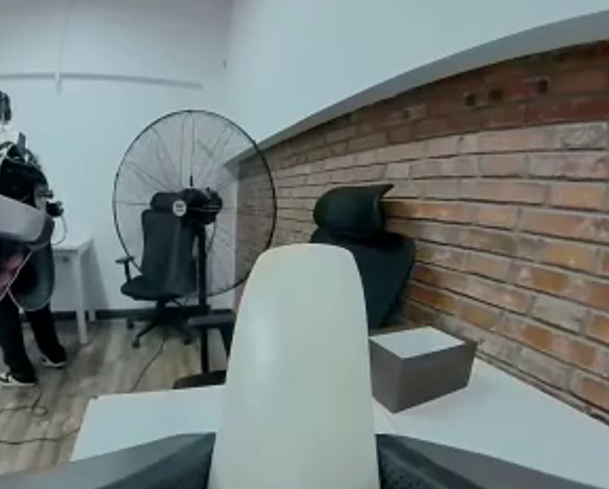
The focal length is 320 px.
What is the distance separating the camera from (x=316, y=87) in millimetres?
1224

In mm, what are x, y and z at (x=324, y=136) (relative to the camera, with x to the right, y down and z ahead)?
(90, -485, 1433)

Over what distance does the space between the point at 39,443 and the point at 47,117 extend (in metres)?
2.537

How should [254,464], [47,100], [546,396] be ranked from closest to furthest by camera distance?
[254,464], [546,396], [47,100]

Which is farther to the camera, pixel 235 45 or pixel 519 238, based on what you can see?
pixel 235 45

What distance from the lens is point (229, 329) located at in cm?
112.5

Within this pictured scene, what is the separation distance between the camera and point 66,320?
8.044 feet

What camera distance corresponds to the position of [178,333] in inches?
97.44

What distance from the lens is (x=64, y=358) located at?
5.904 ft

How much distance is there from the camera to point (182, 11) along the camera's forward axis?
8.543ft

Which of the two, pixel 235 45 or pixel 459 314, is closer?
pixel 459 314

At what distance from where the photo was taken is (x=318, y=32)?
1207 mm

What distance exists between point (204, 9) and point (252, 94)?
1.536 metres

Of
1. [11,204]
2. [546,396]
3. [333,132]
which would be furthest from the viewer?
[333,132]

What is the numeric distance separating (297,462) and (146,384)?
2.029 m

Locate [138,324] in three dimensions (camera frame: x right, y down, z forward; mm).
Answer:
(-1457, 677, 2570)

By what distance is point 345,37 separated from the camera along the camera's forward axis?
103.2 centimetres

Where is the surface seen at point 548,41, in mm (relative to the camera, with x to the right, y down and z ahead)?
(451, -394, 481)

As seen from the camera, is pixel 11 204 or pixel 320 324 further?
pixel 11 204

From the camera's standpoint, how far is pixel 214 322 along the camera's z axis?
1.105 meters

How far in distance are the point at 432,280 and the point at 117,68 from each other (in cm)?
303.1

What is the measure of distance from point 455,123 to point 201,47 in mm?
2787

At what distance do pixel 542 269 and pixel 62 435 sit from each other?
193.0 centimetres
